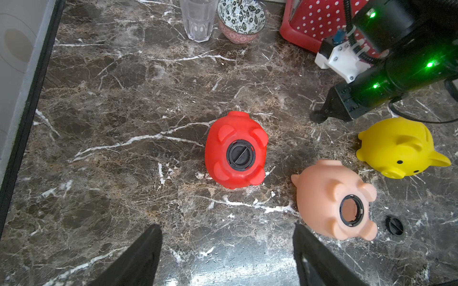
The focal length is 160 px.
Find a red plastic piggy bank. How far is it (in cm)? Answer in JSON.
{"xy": [236, 146], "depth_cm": 23.6}
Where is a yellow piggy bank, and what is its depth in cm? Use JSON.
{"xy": [396, 150], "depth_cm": 29.9}
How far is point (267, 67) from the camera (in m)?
0.412
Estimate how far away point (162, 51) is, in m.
0.375
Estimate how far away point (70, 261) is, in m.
0.245
